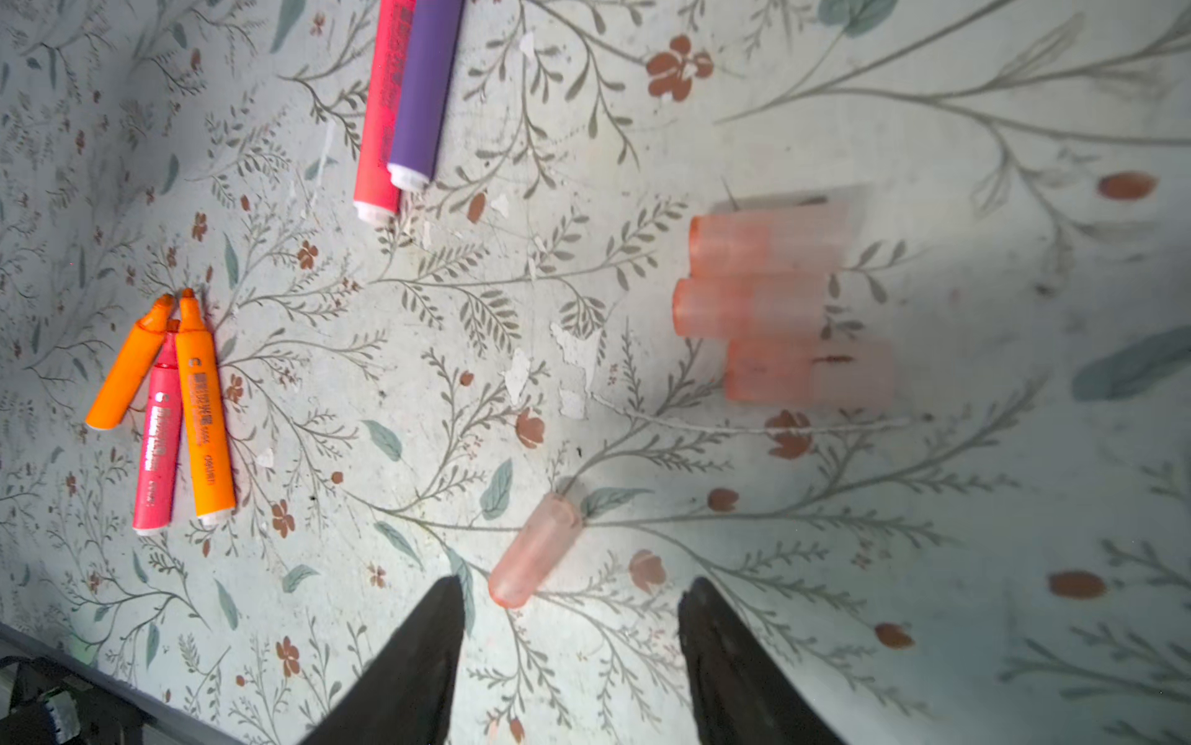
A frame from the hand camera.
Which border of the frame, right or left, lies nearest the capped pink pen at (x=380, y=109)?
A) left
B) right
A
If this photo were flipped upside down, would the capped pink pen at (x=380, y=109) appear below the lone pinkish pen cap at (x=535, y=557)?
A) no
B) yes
B
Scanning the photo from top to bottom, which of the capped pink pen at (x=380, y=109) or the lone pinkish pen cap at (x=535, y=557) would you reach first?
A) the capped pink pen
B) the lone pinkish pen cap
A
